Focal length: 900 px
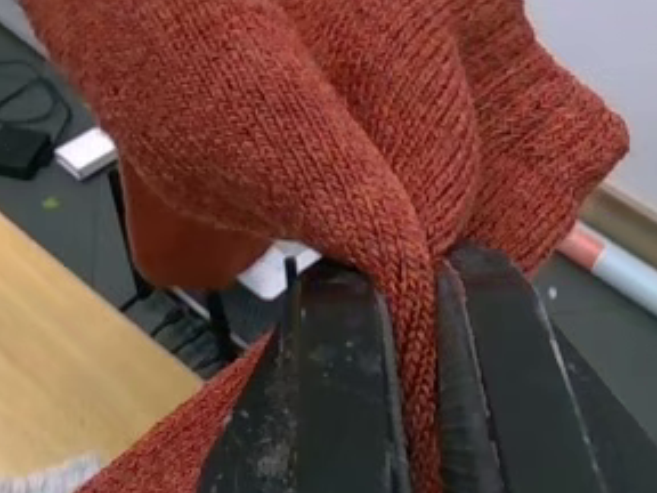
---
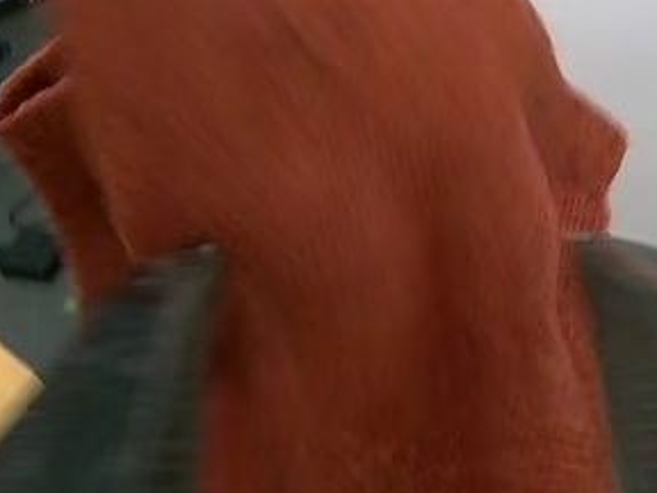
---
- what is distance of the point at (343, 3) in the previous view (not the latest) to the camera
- 114 mm
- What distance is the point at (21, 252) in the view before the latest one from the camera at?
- 309 mm
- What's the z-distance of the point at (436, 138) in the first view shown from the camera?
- 105 mm
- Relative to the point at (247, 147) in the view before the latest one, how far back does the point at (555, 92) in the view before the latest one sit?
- 26 mm
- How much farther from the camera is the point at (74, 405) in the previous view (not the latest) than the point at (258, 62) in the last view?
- 174 mm
